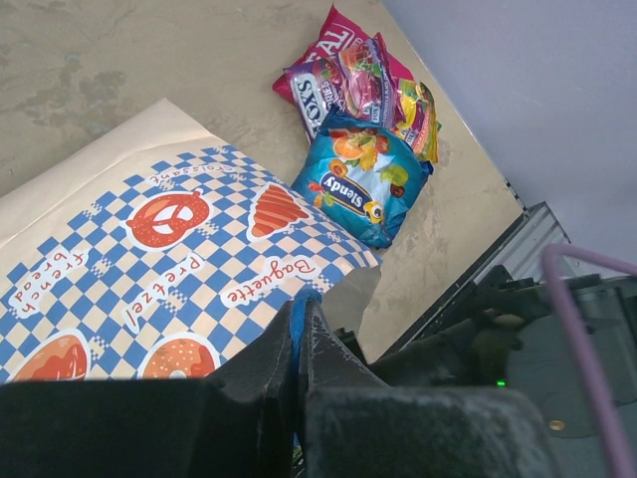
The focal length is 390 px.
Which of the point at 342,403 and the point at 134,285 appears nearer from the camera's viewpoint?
the point at 342,403

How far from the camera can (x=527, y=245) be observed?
0.726 metres

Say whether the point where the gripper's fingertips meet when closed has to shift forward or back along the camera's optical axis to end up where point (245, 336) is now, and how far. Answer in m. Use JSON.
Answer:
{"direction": "forward", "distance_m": 0.060}

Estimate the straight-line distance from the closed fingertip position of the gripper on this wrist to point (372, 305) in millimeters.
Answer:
434

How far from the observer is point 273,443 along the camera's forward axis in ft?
0.181

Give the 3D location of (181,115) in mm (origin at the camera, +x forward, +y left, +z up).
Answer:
(365, 135, 121)

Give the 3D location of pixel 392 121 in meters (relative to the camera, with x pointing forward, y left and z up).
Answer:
(0.569, -0.102, 0.177)

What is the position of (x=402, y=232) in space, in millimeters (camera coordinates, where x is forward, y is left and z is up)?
(624, -127, 16)

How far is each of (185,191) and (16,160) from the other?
30.6cm

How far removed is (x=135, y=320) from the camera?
0.219 m

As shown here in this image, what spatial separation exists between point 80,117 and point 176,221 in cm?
33.1

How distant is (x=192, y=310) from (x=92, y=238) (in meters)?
0.098

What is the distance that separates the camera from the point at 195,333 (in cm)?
21.1

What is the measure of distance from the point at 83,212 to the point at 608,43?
70.9cm

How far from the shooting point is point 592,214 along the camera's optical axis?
71.1cm

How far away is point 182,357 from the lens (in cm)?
20.5

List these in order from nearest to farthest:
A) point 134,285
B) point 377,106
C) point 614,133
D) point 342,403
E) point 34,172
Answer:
point 342,403 < point 134,285 < point 34,172 < point 377,106 < point 614,133

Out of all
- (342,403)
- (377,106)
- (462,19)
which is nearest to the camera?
(342,403)

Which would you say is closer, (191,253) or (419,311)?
(191,253)

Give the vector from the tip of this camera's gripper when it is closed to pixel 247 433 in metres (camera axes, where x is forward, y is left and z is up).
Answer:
(-0.101, 0.001, 0.001)

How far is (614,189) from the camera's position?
66.1 cm

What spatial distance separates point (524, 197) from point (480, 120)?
183 millimetres

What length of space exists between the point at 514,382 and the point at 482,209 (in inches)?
22.73

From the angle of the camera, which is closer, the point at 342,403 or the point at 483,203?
the point at 342,403

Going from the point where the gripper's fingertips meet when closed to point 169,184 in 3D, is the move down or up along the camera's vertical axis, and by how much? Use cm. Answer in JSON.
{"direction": "up", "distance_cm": 6.6}

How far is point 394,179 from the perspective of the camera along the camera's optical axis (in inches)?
22.46

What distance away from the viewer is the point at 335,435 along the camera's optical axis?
0.099 feet
